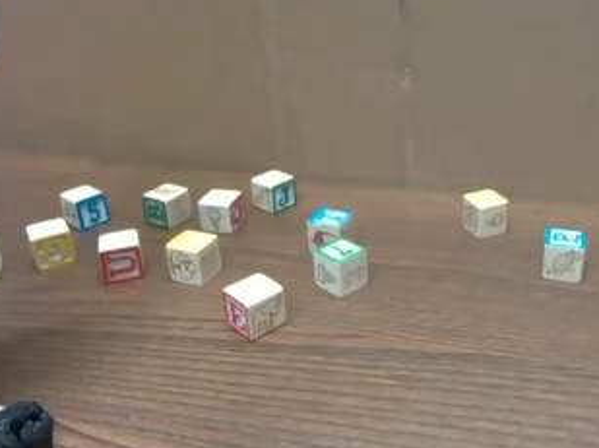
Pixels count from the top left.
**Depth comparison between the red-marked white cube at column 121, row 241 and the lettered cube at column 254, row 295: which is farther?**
red-marked white cube

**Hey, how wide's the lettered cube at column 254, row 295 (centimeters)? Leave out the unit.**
4.2

